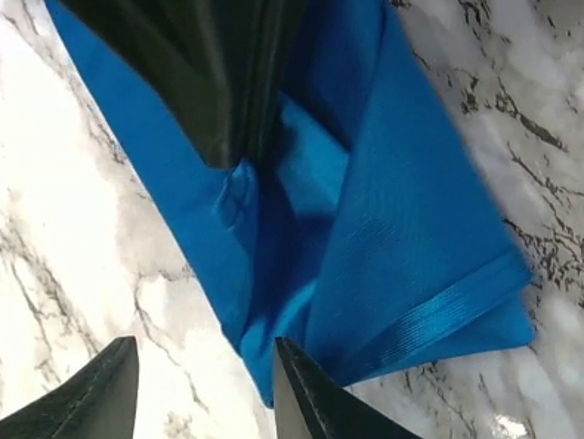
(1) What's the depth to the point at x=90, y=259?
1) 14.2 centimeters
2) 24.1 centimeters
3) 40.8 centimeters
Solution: 2
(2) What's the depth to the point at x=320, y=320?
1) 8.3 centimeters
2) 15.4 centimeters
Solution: 2
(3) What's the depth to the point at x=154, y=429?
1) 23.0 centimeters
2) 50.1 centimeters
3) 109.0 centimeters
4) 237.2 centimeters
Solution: 1
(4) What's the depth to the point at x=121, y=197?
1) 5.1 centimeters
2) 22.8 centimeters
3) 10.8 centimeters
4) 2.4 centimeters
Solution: 2
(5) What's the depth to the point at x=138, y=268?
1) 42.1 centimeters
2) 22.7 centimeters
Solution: 2
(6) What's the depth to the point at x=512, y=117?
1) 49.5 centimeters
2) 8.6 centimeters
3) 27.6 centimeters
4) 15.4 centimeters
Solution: 4
